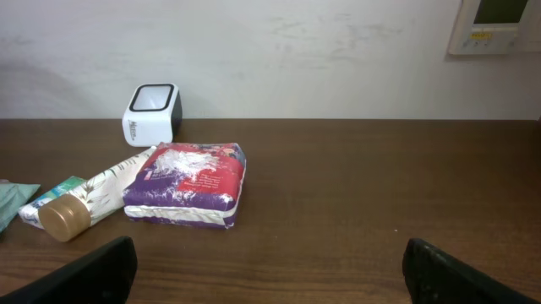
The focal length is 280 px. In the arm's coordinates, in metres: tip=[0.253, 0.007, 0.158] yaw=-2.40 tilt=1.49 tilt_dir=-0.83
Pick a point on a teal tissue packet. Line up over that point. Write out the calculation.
Teal tissue packet: pixel (15, 192)
Spot straight below the gripper: below the picture
Offset right in the picture ~ -0.353 m
Offset up in the picture ~ 0.231 m
Picture right, in the arm's axes = (cos(yaw), sin(yaw)) = (cos(-2.40), sin(-2.40)) = (-0.737, -0.675)
Picture up, in the arm's axes = (-sin(yaw), cos(yaw)) = (0.675, -0.737)
Move = offset right * picture right + offset up * picture up = -0.353 * (-0.737, -0.675) + 0.231 * (0.675, -0.737) = (0.416, 0.068) m
Target = tip + move = (0.253, 0.007) + (0.416, 0.068) = (0.669, 0.075) m
Length of the move = sqrt(0.416**2 + 0.068**2) = 0.422 m
Lined up to begin with (within 0.02 m)? 0.422 >= 0.02, so no
